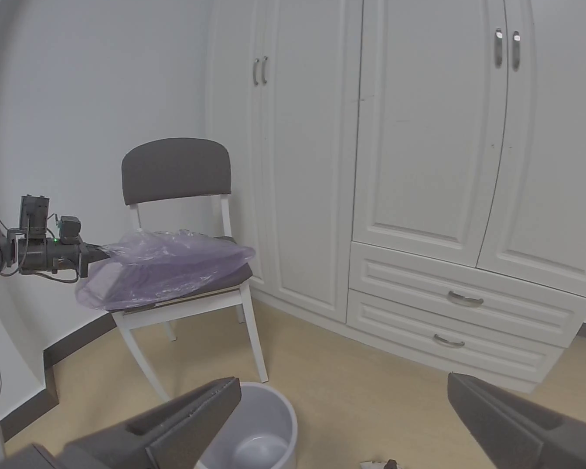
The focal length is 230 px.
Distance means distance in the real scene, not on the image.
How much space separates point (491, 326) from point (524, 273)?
0.661 feet

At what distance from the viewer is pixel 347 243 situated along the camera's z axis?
2.473 ft

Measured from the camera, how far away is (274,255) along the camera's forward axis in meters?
1.002

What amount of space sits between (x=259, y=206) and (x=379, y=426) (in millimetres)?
921

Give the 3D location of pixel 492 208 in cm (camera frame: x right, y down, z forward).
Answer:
(50.6, -8.5, 44.3)

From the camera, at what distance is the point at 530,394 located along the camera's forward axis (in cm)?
39.9

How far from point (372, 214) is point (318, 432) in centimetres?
68.4

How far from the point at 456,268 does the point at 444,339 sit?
0.275 metres

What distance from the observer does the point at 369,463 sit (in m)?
0.366

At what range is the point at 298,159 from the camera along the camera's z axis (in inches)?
31.15

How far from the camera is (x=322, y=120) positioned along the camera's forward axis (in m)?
0.696

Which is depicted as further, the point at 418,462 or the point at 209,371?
the point at 209,371

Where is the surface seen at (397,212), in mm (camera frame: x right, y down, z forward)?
(303, -72, 619)

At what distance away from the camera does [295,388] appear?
669 mm

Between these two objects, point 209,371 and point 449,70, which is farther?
point 209,371

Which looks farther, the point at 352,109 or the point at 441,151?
the point at 352,109

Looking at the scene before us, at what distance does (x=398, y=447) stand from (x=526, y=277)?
0.610 meters

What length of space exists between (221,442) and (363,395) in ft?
1.516

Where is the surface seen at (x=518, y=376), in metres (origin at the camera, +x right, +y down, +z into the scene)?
(0.755, 0.470, 0.427)

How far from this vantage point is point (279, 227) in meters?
0.934

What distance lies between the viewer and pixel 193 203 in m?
1.338
